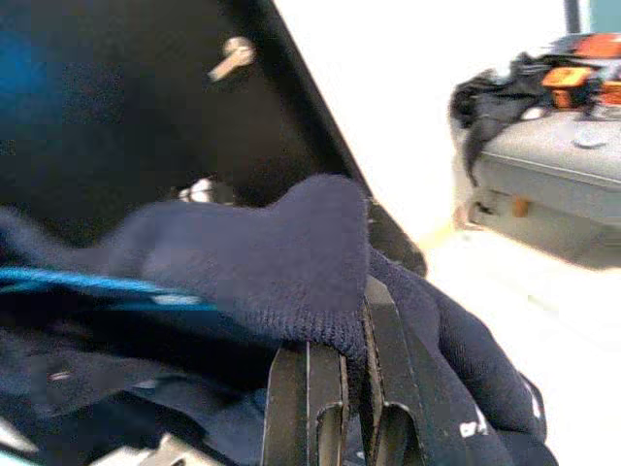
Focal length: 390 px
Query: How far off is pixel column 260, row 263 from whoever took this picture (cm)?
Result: The camera is 9.1 centimeters from pixel column 260, row 263.
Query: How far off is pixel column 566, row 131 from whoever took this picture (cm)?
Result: The camera is 89.2 centimeters from pixel column 566, row 131.
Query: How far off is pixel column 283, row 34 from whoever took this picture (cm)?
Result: The camera is 87.8 centimeters from pixel column 283, row 34.
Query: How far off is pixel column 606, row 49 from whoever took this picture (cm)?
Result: The camera is 102.1 centimeters from pixel column 606, row 49.
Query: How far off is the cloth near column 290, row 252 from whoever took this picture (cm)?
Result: The camera is 9.1 centimeters from the cloth near column 290, row 252.
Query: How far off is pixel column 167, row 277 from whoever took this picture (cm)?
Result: The camera is 10.0 centimeters from pixel column 167, row 277.
